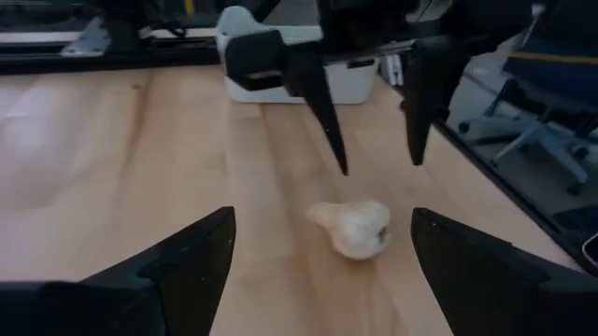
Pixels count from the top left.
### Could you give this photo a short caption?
Robot grippers above a wooden table

### Pixel <457, 267> and the bulb near <355, 227>: which of them is farther from the lens?
The bulb near <355, 227>.

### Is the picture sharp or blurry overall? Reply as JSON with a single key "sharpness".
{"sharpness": "blurry"}

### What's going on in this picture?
Dark gripper fingers are near a small, pale, rounded object on a light wooden table, with a white container further back.

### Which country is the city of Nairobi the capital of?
Nairobi is the capital of Kenya.

